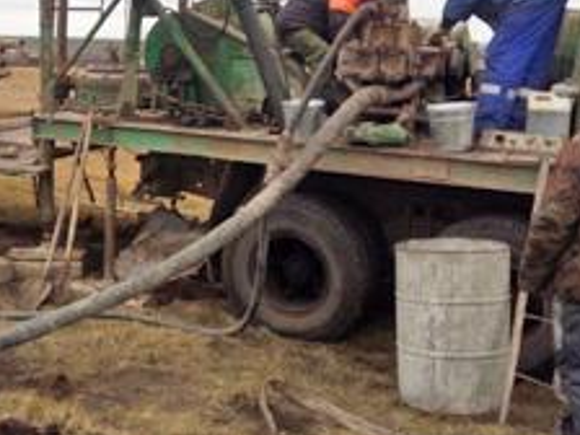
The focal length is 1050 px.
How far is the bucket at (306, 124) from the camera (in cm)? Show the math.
Endpoints: (283, 115), (326, 115)
True span ≈ 26.3 cm
Apparent span = 326 - 283 = 43 px
Distance from the camera = focal length × true span / apparent span = 1050 × 26.3 / 43 = 642.2 cm
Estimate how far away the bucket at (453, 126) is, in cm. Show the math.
Endpoints: (451, 101), (451, 151)
True span ≈ 29.1 cm
Apparent span = 151 - 101 = 50 px
Distance from the camera = focal length × true span / apparent span = 1050 × 29.1 / 50 = 611.1 cm
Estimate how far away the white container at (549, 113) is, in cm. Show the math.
Endpoints: (550, 91), (550, 140)
True span ≈ 27.8 cm
Apparent span = 140 - 91 = 49 px
Distance from the camera = focal length × true span / apparent span = 1050 × 27.8 / 49 = 595.7 cm
